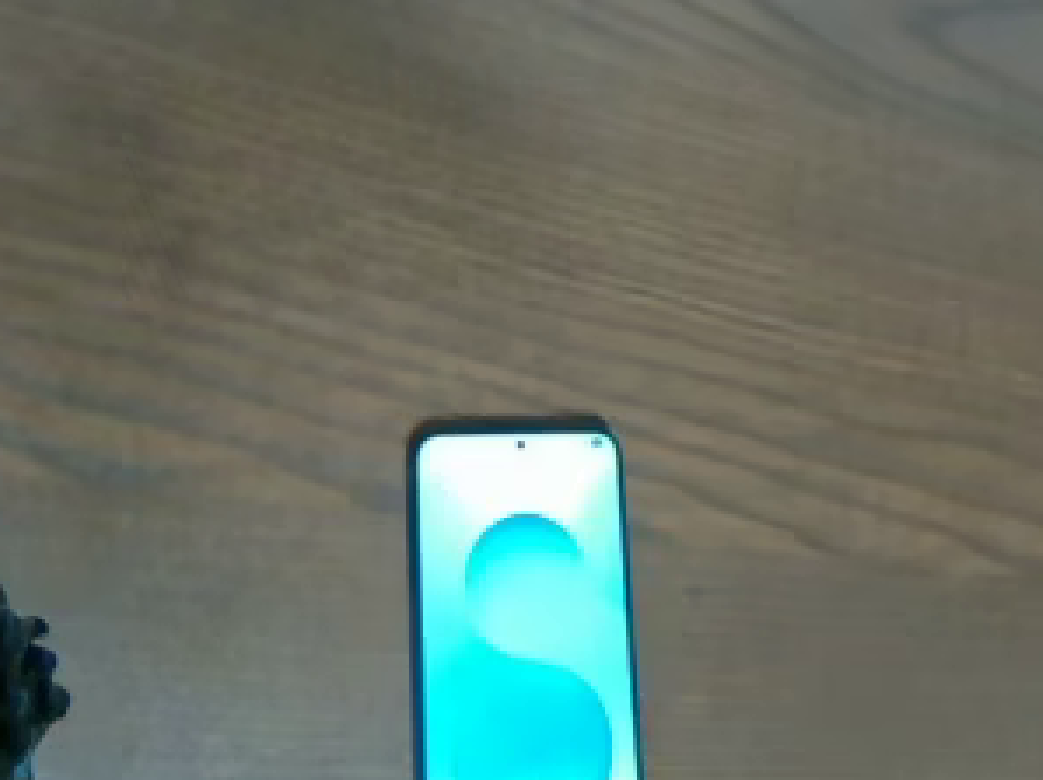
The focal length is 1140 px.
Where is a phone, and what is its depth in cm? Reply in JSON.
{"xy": [519, 571], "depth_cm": 36.8}
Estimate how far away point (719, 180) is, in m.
0.45
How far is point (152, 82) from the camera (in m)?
0.36
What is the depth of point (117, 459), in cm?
33.1
